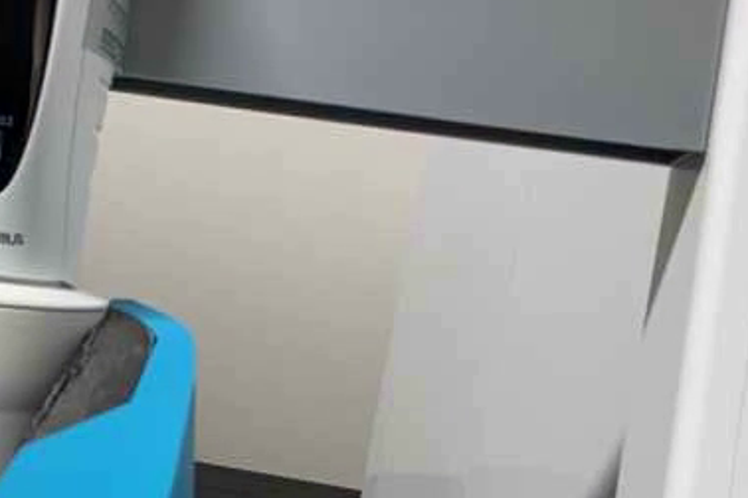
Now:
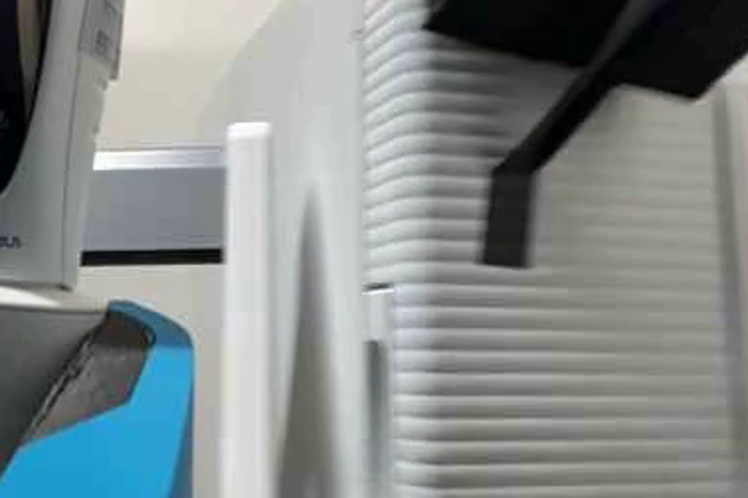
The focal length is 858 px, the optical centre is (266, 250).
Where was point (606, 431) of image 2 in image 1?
out of view
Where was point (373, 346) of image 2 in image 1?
out of view
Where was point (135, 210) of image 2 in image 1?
[518, 42]
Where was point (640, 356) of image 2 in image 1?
out of view
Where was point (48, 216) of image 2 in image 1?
moved
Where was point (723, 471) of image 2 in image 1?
out of view
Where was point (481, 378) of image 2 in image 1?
out of view
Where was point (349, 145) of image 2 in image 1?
out of view
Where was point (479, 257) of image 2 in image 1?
out of view
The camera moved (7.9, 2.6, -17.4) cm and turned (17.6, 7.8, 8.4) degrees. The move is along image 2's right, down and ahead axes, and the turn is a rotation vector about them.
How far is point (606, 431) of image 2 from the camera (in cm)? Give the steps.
Same point in image 1: out of view, so can't triangulate
Depth ≈ 29.5 cm
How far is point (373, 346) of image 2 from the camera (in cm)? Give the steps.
Same point in image 1: out of view, so can't triangulate
Depth ≈ 31.1 cm
